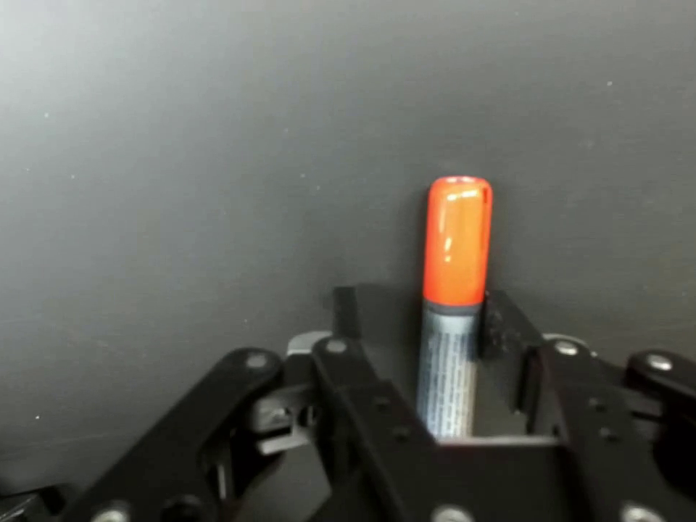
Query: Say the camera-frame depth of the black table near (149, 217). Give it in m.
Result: 0.171 meters from the camera.
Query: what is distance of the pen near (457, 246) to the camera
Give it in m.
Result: Roughly 0.156 meters from the viewpoint.
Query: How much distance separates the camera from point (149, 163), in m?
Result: About 0.166 meters from the camera.
